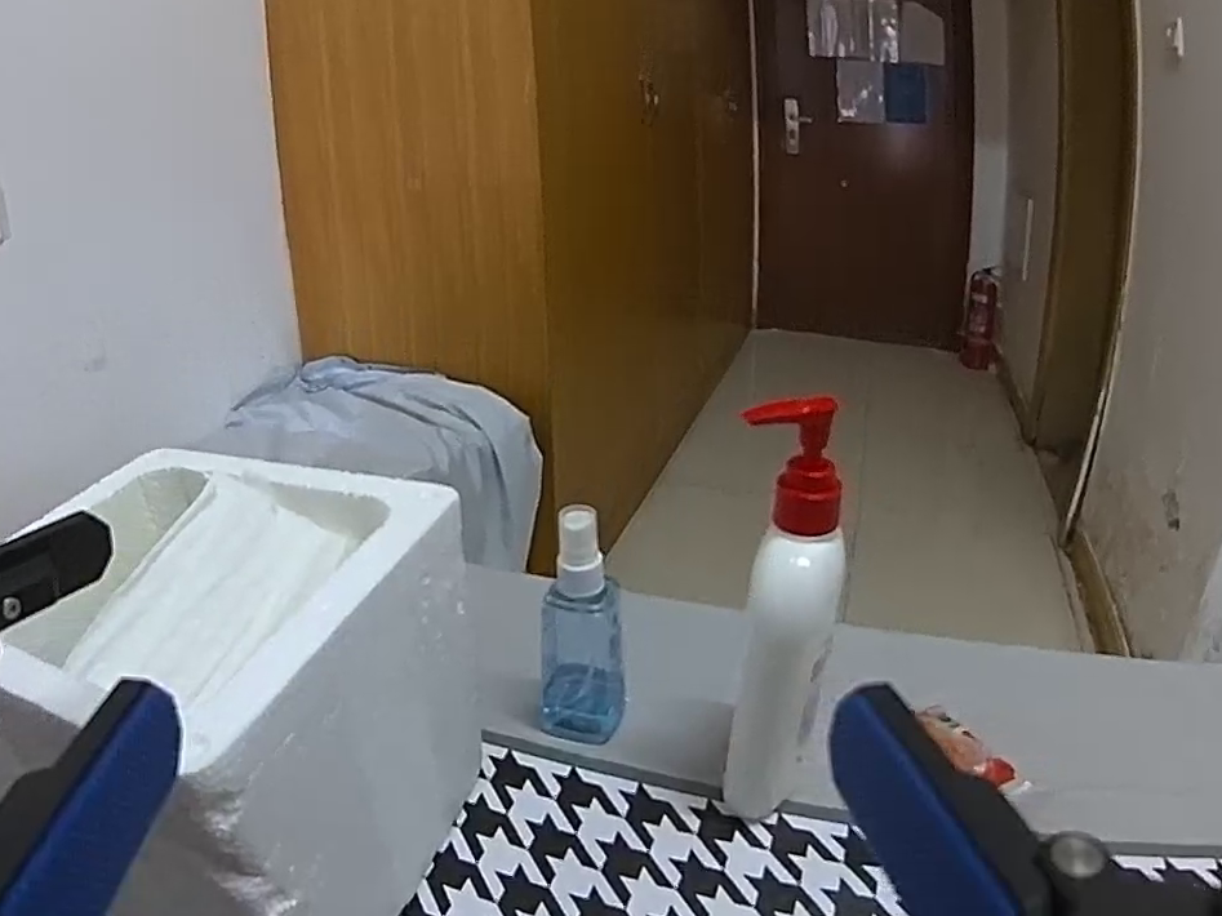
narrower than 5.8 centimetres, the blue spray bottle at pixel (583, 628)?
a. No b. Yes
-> b
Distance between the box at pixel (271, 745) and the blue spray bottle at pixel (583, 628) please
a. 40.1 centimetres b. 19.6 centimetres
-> b
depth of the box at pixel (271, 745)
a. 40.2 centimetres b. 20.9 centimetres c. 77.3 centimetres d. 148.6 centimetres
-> b
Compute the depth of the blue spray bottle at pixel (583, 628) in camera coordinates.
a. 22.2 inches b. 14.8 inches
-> b
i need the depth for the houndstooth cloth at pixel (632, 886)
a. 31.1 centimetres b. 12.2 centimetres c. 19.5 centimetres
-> a
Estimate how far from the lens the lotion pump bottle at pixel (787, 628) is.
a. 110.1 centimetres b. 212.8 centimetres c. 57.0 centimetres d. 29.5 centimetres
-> d
